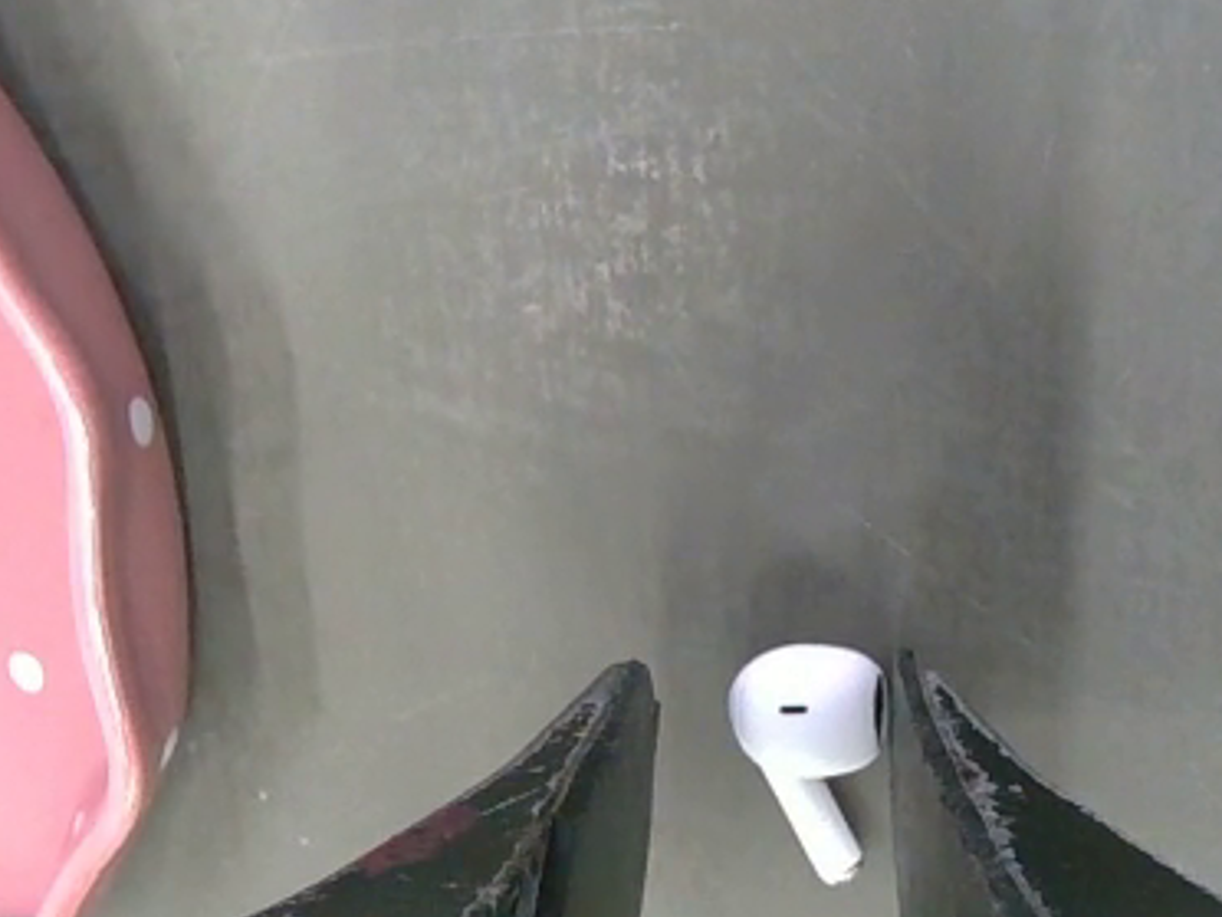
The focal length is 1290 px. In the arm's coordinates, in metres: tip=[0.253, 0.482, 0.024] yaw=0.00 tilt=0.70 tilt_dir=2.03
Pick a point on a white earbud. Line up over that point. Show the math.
White earbud: pixel (809, 701)
Where the gripper would land: (772, 691)
Offset right in the picture ≈ 0.004 m
Offset up in the picture ≈ -0.001 m
Picture right, in the arm's axes = (cos(yaw), sin(yaw)) = (cos(0.00), sin(0.00)) = (1.000, 0.000)
Picture up, in the arm's axes = (-sin(yaw), cos(yaw)) = (0.000, 1.000)
Move = offset right × picture right + offset up × picture up = 0.004 × (1.000, 0.000) + (-0.001) × (0.000, 1.000) = (0.004, -0.001) m
New position = tip + move = (0.253, 0.482) + (0.004, -0.001) = (0.257, 0.481) m
Length of the move = √(0.004² + (-0.001)²) = 0.004 m
Lined up to begin with (within 0.02 m)? 0.004 < 0.02, so yes
